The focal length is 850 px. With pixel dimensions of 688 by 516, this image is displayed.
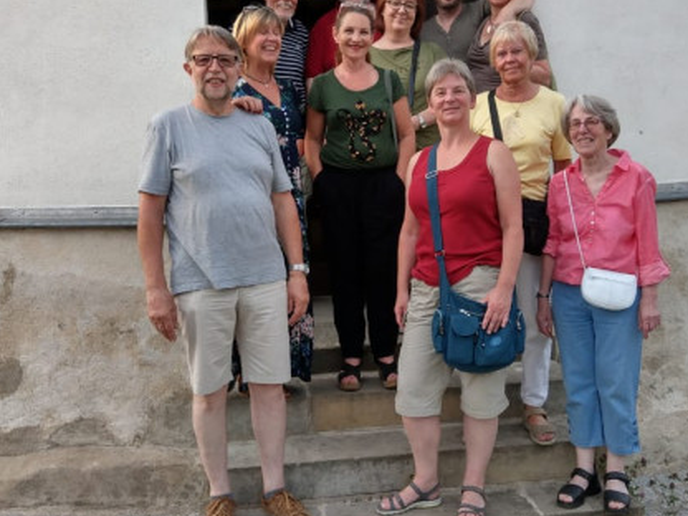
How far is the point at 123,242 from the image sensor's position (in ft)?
14.9

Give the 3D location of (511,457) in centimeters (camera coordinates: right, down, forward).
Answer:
(82, 96, 414)

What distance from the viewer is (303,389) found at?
444 centimetres

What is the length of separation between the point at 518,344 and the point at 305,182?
145 cm

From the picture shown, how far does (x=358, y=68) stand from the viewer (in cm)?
411

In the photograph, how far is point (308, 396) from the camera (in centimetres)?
439

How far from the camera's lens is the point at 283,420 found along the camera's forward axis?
3.72 m

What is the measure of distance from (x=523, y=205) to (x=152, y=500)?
238 centimetres

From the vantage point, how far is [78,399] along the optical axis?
4.54m

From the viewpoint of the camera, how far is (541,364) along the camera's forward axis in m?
4.18

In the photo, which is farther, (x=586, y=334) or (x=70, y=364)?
(x=70, y=364)

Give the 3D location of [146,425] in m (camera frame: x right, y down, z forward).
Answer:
(-1.03, 0.87, 4.54)

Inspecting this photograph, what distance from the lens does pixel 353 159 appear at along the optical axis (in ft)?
13.5

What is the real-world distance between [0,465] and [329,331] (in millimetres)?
1846

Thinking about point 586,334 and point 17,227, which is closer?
point 586,334

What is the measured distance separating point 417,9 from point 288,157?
3.62ft

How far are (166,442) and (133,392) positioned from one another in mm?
310

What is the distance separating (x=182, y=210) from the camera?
3442 millimetres

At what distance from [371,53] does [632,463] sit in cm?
263

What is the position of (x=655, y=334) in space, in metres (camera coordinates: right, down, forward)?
(1.79, 0.44, 4.84)
